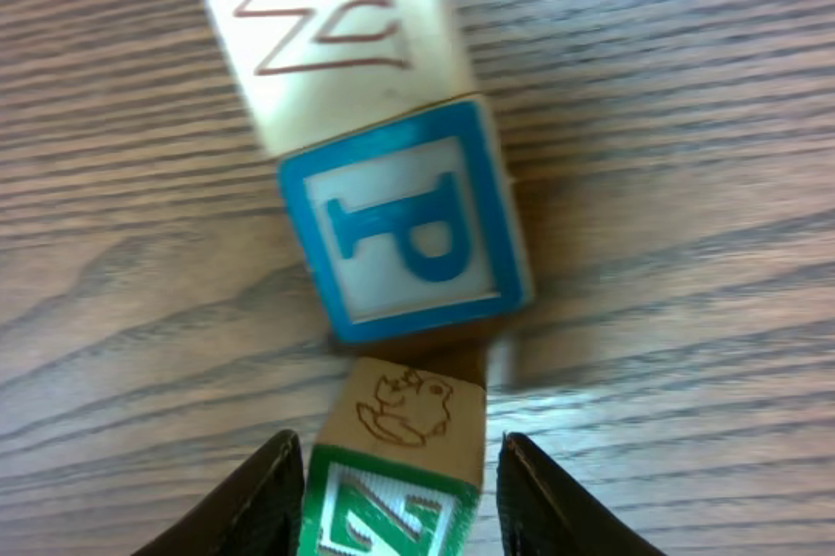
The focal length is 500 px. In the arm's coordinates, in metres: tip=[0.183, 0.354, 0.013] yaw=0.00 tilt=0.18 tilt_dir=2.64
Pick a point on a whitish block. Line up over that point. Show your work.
Whitish block: at (342, 62)
Where the gripper would land: (396, 459)
Offset right in the image ≈ -0.006 m
Offset up in the image ≈ 0.069 m
Image right, in the arm's axes = (cos(yaw), sin(yaw)) = (cos(0.00), sin(0.00)) = (1.000, 0.000)
Image up, in the arm's axes = (-sin(yaw), cos(yaw)) = (0.000, 1.000)
Move = offset right × image right + offset up × image up = -0.006 × (1.000, 0.000) + 0.069 × (0.000, 1.000) = (-0.006, 0.069) m
Goal = tip + move = (0.183, 0.354) + (-0.006, 0.069) = (0.177, 0.423) m
Distance to move = √((-0.006)² + 0.069²) = 0.069 m
Already lined up (within 0.02 m)? 0.069 ≥ 0.02, so no
